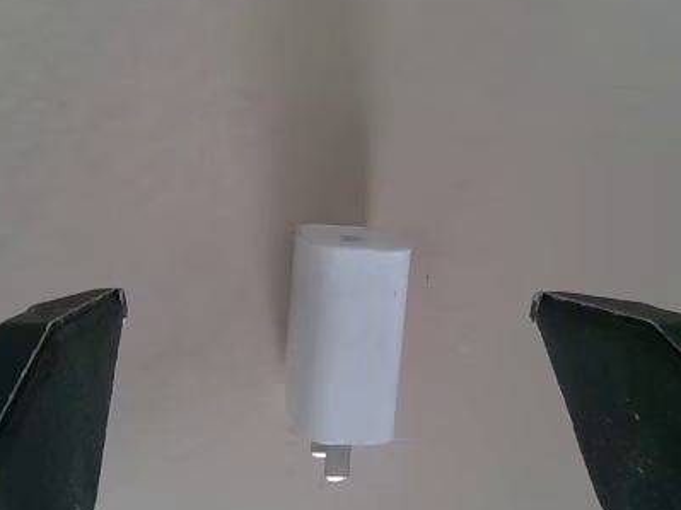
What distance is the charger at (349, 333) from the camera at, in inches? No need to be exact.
Approx. 6 inches.
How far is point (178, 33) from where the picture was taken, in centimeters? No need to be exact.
Approx. 16 centimeters.
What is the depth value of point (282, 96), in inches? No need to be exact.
Approx. 7 inches.
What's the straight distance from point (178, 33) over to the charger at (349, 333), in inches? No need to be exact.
Approx. 3 inches.
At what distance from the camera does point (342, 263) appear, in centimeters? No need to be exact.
Approx. 15 centimeters.
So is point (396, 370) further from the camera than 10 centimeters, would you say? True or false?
True.
